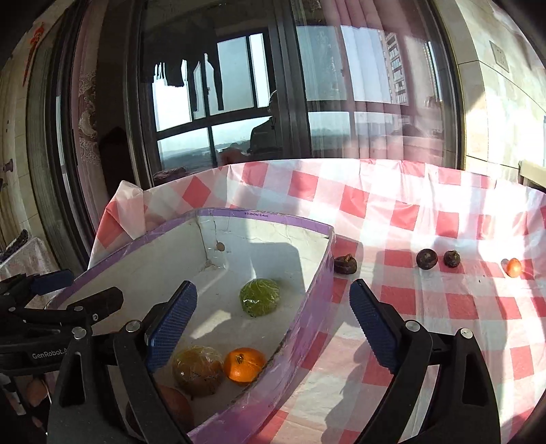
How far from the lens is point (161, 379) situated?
0.176 meters

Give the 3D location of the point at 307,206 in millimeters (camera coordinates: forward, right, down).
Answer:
(441, 71, -45)

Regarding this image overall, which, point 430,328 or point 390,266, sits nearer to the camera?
point 430,328

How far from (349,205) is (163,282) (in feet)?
1.232

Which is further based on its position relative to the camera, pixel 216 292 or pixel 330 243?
pixel 216 292

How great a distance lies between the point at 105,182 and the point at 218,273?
1072 mm

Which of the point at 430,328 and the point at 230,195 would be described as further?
the point at 230,195

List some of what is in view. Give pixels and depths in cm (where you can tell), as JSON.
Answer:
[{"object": "small orange fruit", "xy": [513, 267]}, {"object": "wrapped yellowish fruit", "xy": [198, 371], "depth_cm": 16.8}, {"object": "red-checked tablecloth", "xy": [427, 307], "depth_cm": 22.8}]

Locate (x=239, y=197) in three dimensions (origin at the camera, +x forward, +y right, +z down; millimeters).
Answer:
(470, -78, -66)

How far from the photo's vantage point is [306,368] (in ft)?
0.633

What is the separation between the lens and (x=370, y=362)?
0.182 metres

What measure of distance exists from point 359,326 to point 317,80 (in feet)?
1.827

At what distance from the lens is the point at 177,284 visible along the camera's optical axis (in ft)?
1.094

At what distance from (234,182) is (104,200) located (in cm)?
96.6

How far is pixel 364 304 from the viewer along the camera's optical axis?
91mm

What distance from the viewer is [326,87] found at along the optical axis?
18.74 inches

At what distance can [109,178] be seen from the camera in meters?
0.919

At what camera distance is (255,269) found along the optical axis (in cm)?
34.2
